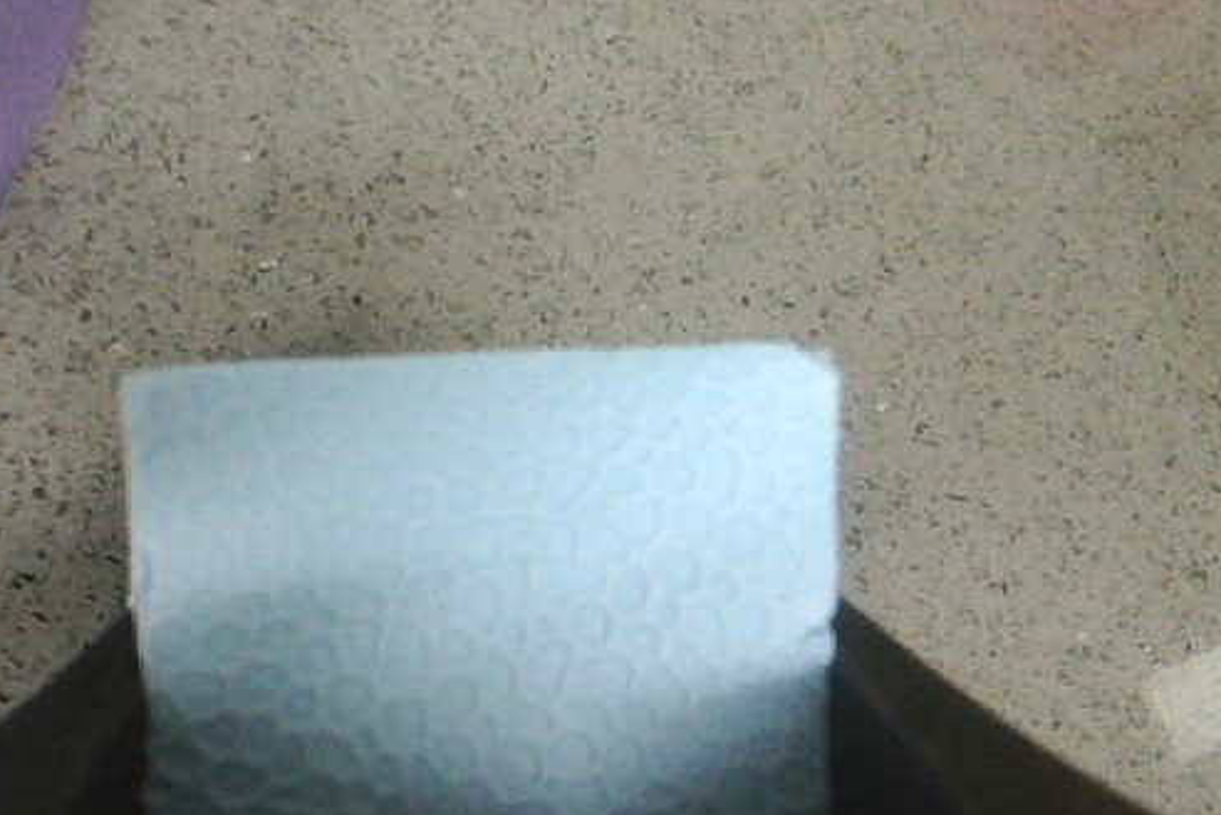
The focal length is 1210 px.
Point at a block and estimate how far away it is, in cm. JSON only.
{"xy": [484, 642], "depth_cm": 9.8}
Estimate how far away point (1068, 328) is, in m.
0.312
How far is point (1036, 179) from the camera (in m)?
0.322
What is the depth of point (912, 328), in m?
0.298
